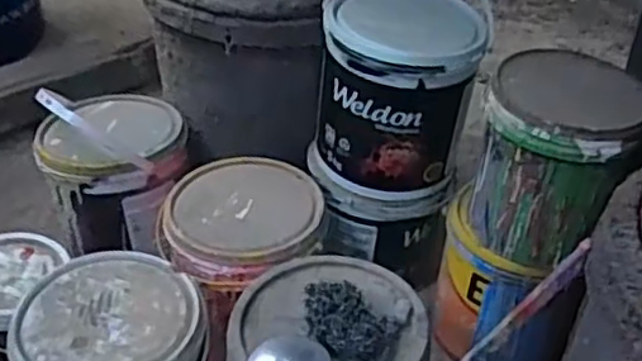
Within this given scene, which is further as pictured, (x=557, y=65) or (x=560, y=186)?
(x=557, y=65)

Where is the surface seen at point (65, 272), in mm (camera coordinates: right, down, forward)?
(-260, 95, 808)

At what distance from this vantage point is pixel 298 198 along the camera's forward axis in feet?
2.933

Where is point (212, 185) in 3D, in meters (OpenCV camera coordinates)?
(-0.125, 0.007, 0.909)

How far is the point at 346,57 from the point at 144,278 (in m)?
0.311

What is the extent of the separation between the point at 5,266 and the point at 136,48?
0.589 m

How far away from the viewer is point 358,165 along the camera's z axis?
2.923ft

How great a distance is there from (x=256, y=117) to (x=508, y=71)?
0.347 m

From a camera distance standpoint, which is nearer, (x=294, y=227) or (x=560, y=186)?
(x=560, y=186)

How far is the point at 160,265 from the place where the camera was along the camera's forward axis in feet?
2.685

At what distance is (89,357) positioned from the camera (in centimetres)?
71.8

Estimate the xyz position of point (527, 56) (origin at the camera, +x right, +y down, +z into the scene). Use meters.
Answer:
(0.225, -0.135, 0.837)

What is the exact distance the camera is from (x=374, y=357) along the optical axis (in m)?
0.692

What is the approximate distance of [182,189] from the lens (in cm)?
90.4

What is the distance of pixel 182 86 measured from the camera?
1.025 metres

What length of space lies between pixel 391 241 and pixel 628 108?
338 millimetres

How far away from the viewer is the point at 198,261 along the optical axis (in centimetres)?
83.3

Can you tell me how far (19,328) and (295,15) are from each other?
0.442 metres

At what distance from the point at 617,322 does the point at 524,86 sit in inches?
11.22

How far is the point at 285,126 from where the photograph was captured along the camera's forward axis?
3.277ft
